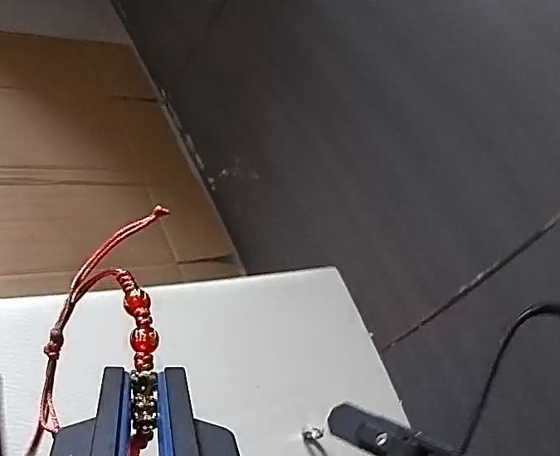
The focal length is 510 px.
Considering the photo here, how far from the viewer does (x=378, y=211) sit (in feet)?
2.536

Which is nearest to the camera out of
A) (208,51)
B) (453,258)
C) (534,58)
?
(534,58)

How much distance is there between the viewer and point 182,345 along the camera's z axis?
277 mm

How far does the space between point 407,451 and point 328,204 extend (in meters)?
0.662

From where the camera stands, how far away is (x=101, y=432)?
88 millimetres

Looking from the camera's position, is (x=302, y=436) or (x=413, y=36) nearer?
(x=302, y=436)

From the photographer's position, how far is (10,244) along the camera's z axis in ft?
2.367

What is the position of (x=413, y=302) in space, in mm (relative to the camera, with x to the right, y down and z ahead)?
(200, 105, 730)

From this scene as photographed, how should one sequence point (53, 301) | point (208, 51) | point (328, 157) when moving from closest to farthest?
point (53, 301)
point (328, 157)
point (208, 51)

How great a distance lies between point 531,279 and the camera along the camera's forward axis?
0.601m

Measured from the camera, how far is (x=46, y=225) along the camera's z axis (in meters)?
0.784

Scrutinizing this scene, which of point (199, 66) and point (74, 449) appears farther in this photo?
point (199, 66)

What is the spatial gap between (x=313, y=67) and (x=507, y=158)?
1.236 feet

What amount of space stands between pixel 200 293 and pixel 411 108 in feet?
1.737

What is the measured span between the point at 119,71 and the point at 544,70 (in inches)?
37.47

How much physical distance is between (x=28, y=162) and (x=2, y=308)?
70.8 cm

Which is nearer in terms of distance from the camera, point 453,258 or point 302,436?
point 302,436

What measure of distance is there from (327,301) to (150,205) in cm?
64.9

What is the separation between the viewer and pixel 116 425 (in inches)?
3.58

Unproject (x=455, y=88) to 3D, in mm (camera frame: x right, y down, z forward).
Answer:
(254, -190, 669)

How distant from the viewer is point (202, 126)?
1073 mm

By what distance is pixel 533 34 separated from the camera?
1.897ft

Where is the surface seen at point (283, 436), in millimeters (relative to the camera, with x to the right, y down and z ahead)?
(6, 119, 281)
